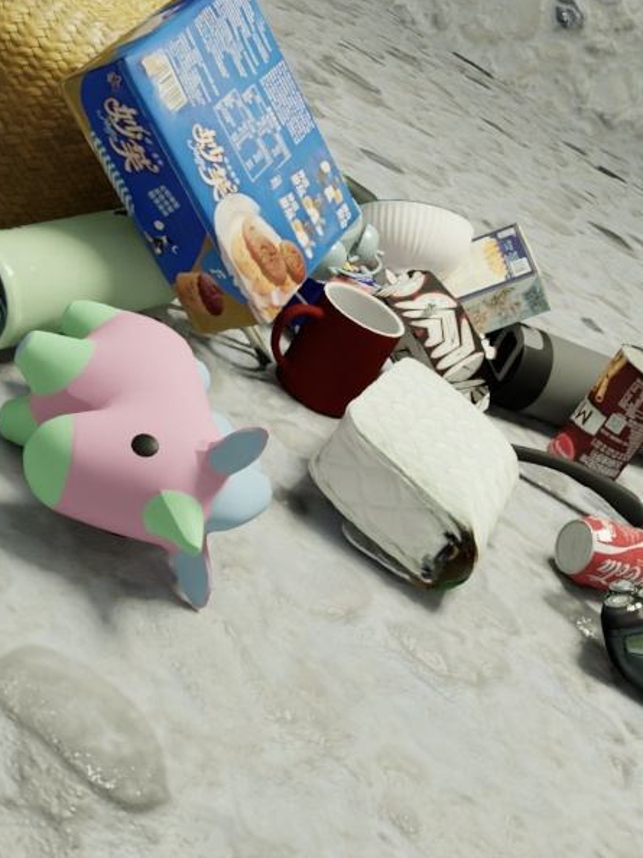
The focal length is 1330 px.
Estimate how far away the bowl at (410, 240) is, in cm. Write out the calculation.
Opposite edges: (360, 210), (473, 232)
Actual size ≈ 10.8 cm
Apparent size = √((473 − 360)² + (232 − 210)²) = 115 px
Distance from the camera = focal length × actual size / apparent size = 1330 × 10.8 / 115 = 124.9 cm
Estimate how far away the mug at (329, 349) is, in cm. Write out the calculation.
Opposite edges: (377, 297), (293, 398)
Actual size ≈ 10.4 cm
Apparent size = √((377 − 293)² + (398 − 297)²) = 131 px
Distance from the camera = focal length × actual size / apparent size = 1330 × 10.4 / 131 = 105.6 cm
